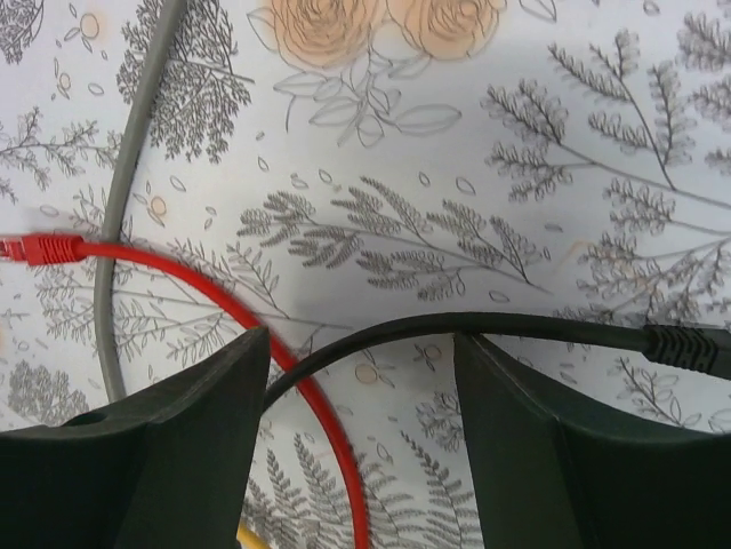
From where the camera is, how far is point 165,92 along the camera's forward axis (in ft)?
0.55

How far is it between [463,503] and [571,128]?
5.35 inches

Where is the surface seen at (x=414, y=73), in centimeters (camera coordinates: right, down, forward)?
(1.5, -6.3, 13.7)

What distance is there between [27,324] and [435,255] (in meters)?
0.21

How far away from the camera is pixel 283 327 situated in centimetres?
17.6

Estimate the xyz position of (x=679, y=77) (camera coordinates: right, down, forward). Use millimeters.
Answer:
(81, -53, 115)

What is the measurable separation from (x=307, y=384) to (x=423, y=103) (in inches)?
4.33

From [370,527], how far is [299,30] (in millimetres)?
191

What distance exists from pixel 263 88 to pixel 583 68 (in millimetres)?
101

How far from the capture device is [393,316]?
159 millimetres

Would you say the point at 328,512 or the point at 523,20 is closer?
the point at 523,20

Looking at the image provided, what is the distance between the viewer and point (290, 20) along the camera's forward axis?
14.5 cm

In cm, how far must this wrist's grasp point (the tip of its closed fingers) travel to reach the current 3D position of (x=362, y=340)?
1.5

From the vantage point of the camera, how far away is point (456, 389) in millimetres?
158

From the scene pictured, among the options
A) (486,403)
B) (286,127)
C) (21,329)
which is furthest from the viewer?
(21,329)

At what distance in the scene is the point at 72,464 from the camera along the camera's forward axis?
0.166 ft

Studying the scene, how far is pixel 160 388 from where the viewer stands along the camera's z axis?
9.2 cm

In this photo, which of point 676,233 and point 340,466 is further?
point 340,466

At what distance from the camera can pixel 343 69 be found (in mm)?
144

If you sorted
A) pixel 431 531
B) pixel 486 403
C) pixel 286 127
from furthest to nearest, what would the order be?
pixel 431 531, pixel 286 127, pixel 486 403

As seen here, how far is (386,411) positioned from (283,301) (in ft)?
0.19

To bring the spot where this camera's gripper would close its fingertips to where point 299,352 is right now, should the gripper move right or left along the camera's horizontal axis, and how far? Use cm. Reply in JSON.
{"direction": "left", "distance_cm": 2.5}

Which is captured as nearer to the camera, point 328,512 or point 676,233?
point 676,233

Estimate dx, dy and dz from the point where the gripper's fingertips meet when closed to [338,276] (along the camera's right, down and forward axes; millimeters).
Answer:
(-8, -20, 13)

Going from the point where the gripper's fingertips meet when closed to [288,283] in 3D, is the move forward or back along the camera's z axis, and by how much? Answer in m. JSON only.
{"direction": "forward", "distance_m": 0.021}

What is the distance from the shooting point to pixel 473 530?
0.558 feet

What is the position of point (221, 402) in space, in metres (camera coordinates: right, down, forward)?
(-0.032, 0.027, 0.099)
